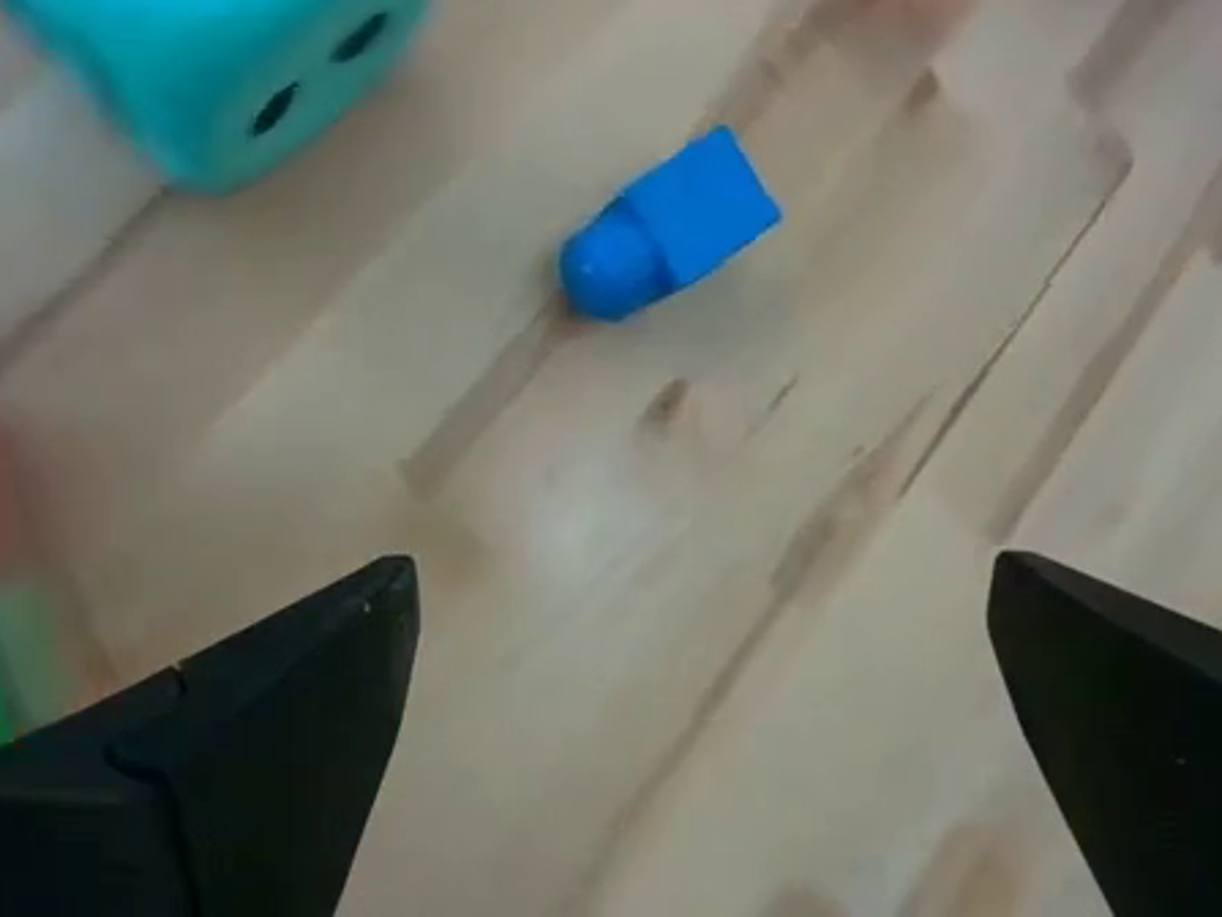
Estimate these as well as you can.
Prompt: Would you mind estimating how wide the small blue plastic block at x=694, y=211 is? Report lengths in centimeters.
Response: 3.1 centimeters

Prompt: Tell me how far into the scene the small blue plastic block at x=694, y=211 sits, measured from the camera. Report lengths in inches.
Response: 9.5 inches

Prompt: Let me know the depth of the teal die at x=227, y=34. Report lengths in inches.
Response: 6.5 inches

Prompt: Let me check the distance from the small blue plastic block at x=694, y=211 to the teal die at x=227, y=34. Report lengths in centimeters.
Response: 12.2 centimeters

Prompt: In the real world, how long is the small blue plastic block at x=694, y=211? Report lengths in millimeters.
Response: 63 millimeters

